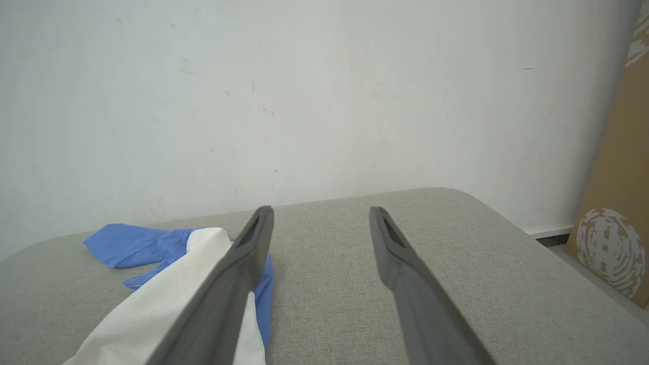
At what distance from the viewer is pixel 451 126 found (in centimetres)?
65.7

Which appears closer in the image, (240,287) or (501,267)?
(240,287)

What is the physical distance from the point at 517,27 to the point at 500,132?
0.255 metres

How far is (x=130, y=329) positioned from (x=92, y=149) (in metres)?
0.658

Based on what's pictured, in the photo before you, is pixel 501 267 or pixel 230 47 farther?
pixel 230 47

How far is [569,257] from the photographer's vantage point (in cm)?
78.4

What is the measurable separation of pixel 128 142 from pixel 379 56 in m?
0.676

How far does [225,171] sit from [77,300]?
1.341 ft

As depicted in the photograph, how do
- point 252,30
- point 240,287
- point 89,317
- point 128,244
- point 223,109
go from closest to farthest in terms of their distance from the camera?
point 240,287 < point 89,317 < point 128,244 < point 252,30 < point 223,109

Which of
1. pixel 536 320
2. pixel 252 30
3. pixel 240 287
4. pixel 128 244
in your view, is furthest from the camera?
pixel 252 30

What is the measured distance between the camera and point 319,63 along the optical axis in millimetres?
585

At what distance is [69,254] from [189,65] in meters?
0.469

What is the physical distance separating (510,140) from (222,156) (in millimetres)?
790

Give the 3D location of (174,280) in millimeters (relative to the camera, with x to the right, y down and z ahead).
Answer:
(-157, 104, 262)

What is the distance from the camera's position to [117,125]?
0.627 metres

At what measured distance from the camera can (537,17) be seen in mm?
555

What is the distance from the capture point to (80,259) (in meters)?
0.448

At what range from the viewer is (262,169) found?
2.261ft

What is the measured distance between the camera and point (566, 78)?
613 mm

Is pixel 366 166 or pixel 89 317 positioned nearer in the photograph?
pixel 89 317

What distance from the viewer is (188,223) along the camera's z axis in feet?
1.752

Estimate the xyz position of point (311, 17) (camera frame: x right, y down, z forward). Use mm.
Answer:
(-23, -367, 547)

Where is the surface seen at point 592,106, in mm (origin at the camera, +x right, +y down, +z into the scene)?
(744, -210, 646)
